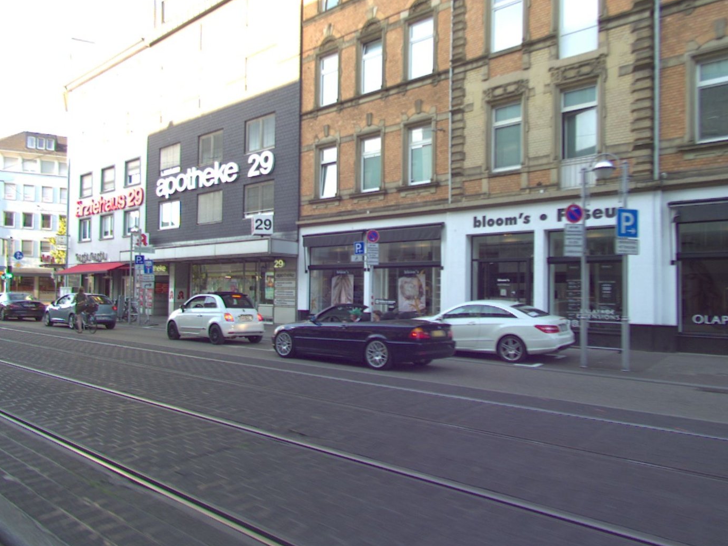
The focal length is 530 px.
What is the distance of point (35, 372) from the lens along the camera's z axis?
9.03 metres

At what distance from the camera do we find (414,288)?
19.6 metres

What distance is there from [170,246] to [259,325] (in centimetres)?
1583

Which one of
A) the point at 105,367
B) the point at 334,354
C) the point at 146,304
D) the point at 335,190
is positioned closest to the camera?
the point at 105,367

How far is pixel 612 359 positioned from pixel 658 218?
4156 millimetres

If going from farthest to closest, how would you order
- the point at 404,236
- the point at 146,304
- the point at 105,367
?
the point at 146,304, the point at 404,236, the point at 105,367

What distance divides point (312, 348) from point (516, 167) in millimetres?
9178

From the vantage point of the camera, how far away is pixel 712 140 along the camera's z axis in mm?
13366

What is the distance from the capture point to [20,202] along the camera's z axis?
58338mm

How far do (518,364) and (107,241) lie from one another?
30204mm

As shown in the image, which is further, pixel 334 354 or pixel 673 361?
pixel 673 361

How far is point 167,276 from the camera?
29.7 meters

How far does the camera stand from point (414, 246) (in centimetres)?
1989

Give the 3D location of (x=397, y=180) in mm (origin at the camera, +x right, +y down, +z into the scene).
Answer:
(1210, -3311, 19612)

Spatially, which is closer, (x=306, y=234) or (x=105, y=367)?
(x=105, y=367)

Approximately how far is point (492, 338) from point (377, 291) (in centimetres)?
833

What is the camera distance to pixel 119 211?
33407 mm

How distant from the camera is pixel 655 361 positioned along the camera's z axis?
12309mm

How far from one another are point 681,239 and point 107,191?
3326cm

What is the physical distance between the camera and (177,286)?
29.1 meters

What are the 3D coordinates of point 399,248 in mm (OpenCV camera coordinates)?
(1392, -921, 20711)

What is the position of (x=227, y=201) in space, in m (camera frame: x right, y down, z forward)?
(-6.78, -3.42, 26.06)

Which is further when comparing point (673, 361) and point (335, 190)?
point (335, 190)
